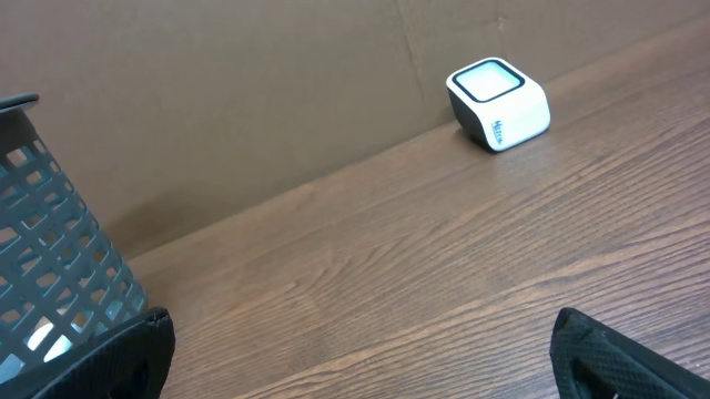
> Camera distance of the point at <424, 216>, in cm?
42.1
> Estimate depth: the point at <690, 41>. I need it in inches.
20.7
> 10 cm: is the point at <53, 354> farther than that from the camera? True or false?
true
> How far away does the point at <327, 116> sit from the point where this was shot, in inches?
23.7
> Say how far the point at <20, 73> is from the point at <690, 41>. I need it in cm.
99.9
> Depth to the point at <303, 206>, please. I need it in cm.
56.7
